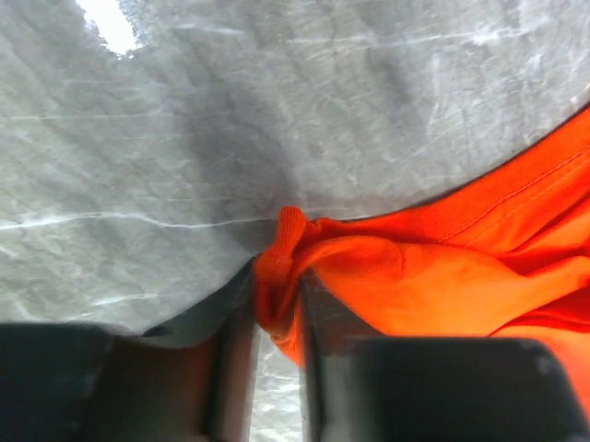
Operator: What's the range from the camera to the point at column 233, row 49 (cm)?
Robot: The point at column 233, row 49 sits about 10.8 cm away.
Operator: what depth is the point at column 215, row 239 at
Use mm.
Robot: About 148 mm.
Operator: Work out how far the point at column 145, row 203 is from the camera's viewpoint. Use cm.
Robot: Around 13.2 cm.
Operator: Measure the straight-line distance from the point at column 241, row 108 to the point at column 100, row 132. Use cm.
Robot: Looks like 4.6 cm.
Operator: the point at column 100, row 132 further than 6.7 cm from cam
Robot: Yes
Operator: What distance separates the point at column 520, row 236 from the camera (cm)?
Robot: Somewhere near 16.6 cm.
